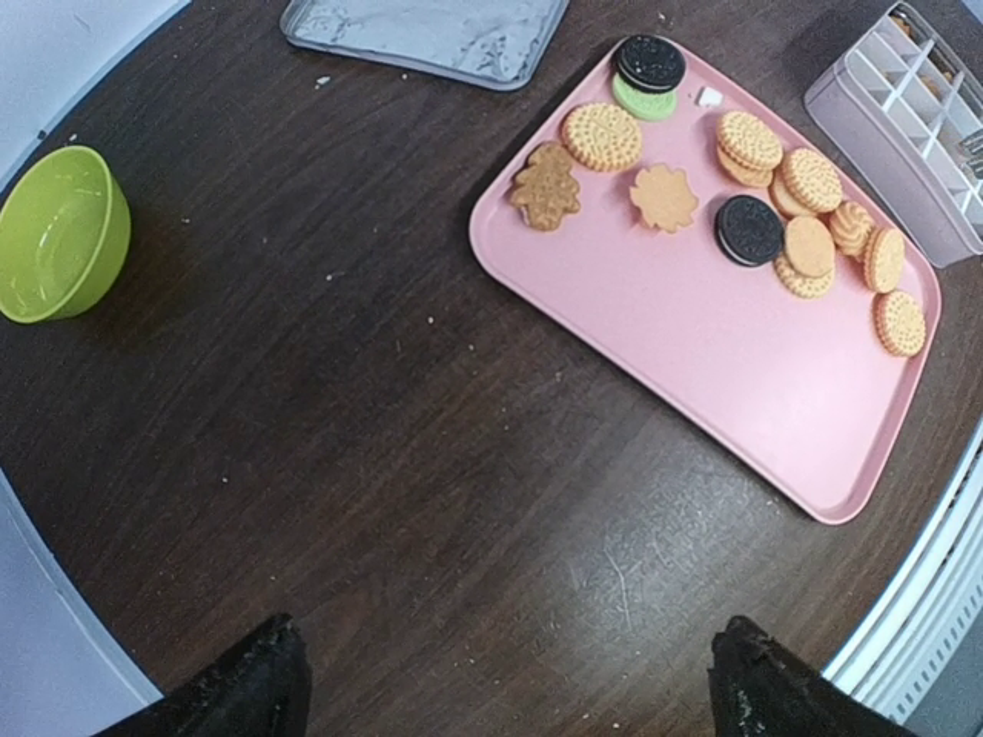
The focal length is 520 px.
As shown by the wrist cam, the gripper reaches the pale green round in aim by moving up.
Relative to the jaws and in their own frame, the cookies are 19 cm right, 5 cm up and 23 cm forward.
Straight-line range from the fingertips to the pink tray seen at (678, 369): 22 cm.
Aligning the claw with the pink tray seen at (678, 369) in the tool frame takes 10 cm right and 2 cm down.
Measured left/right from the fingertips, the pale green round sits 9 cm right.
